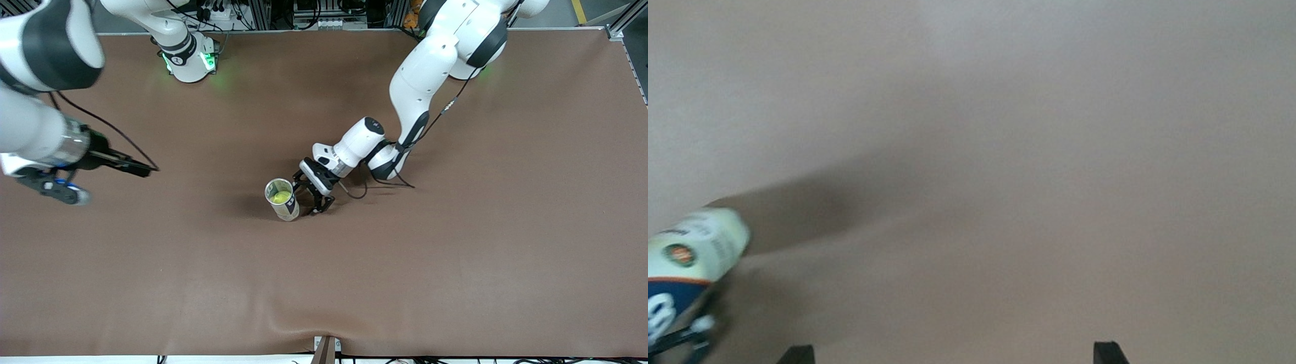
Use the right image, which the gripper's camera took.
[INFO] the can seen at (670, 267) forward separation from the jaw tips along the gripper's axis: 246 mm
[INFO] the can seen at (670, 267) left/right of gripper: left
